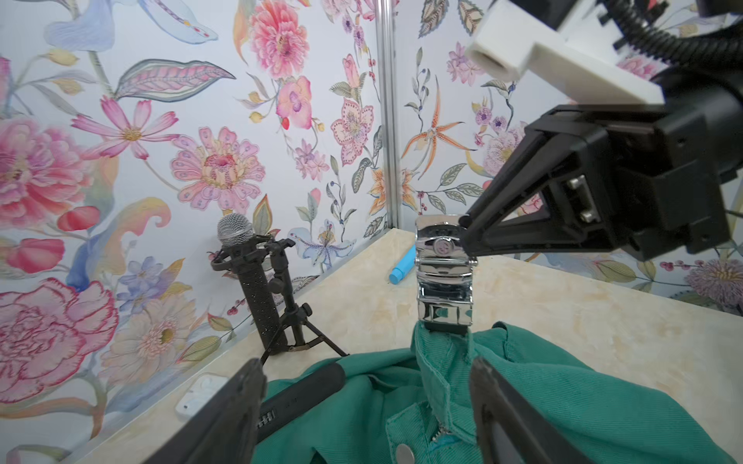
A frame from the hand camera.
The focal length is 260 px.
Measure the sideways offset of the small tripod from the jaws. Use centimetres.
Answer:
left by 11
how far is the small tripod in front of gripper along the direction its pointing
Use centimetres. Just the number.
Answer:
24
